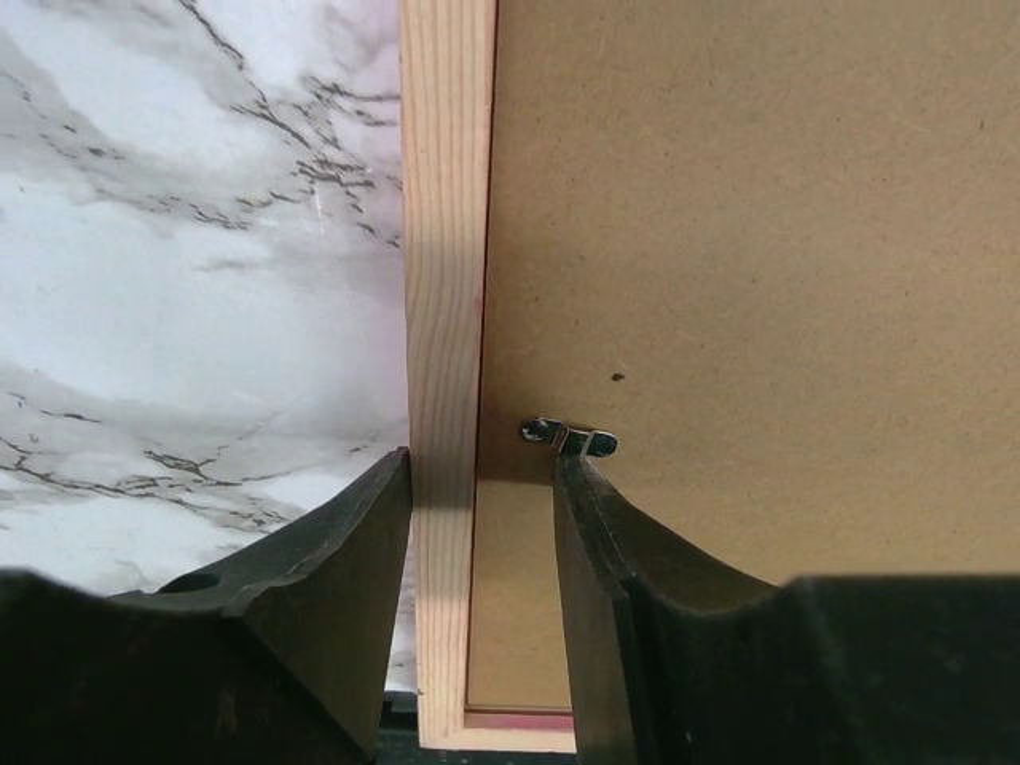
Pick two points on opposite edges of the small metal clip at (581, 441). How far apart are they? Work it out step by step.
True span ≈ 2.5 cm
Edges: (521, 427), (616, 450)
Span in the image = √((616 - 521)² + (450 - 427)²) = 98 px
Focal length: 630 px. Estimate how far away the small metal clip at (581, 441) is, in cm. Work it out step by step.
Depth = focal length × true span / span in the image = 630 × 2.5 / 98 = 16.1 cm
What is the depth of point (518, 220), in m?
0.127
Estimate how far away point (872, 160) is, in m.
0.122
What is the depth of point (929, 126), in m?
0.118
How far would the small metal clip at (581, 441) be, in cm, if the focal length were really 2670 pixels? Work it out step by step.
Depth = focal length × true span / span in the image = 2670 × 2.5 / 98 = 68.1 cm
